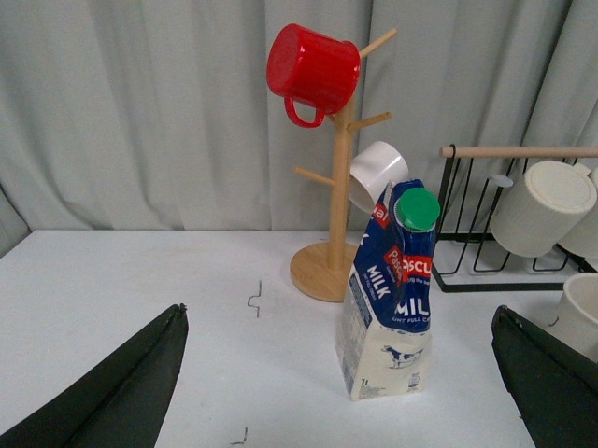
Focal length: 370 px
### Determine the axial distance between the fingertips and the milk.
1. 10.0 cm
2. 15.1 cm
2. 15.1 cm

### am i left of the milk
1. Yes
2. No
1. Yes

